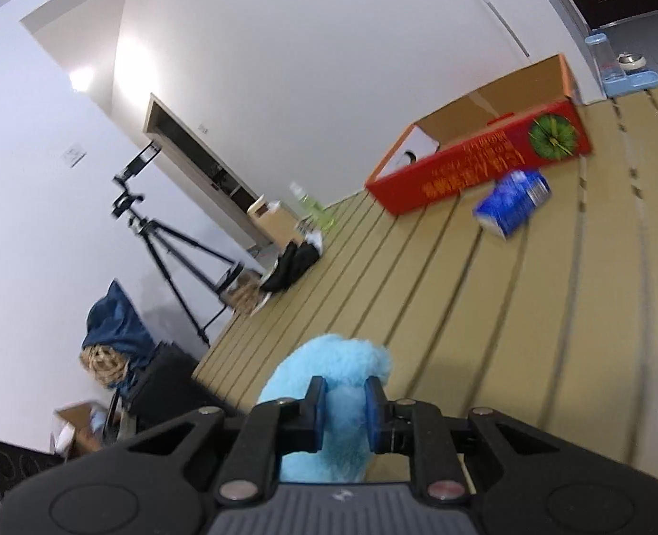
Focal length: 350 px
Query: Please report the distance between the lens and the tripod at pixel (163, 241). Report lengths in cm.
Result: 114 centimeters
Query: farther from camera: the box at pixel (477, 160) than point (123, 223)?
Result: No
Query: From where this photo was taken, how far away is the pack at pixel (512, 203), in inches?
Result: 12 inches
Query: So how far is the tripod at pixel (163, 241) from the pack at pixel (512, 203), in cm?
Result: 113 centimeters
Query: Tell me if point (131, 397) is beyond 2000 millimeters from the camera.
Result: No
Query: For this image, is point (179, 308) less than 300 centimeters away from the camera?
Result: Yes
